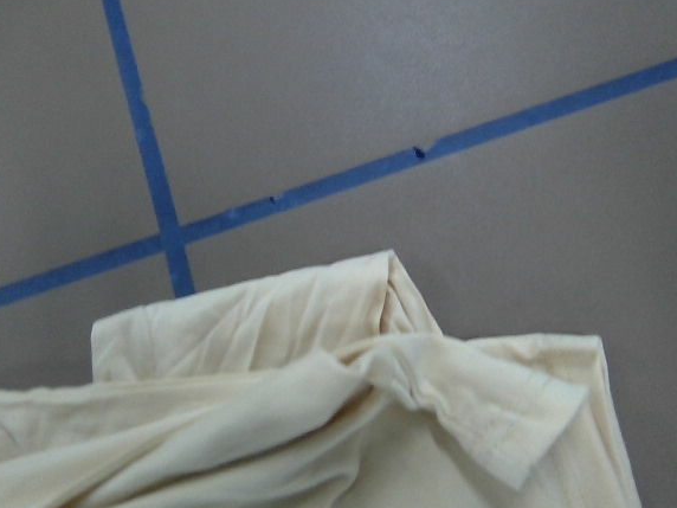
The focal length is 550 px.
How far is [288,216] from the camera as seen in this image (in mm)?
262

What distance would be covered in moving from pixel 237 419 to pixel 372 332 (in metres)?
0.066

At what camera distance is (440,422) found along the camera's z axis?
21.2 cm

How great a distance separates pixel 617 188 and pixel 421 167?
3.55 inches

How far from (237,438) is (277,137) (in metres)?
0.146

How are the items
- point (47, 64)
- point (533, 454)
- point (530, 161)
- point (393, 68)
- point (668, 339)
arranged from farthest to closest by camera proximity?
point (47, 64) > point (393, 68) > point (530, 161) > point (668, 339) > point (533, 454)

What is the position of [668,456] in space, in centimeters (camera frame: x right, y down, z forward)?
(13.2, 8.1, 21.6)

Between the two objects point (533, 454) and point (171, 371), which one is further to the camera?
point (171, 371)

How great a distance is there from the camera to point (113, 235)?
26.9cm

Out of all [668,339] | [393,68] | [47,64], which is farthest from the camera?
[47,64]

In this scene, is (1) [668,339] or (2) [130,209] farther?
(2) [130,209]

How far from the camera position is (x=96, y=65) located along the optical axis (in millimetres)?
299

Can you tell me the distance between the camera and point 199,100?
287mm

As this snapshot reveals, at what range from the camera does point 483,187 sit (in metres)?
0.257

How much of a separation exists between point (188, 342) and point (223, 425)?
0.147 ft

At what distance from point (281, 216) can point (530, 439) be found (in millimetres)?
145

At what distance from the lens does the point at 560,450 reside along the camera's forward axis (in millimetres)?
214

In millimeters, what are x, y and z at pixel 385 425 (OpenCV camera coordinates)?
(18, 68, 216)

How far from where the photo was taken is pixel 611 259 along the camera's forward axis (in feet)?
0.792

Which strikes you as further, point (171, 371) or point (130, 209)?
point (130, 209)

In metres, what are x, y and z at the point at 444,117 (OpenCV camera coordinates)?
(0.052, -0.067, 0.270)

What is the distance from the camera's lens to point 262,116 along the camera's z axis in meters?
0.281

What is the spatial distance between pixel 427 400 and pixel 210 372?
0.093 metres
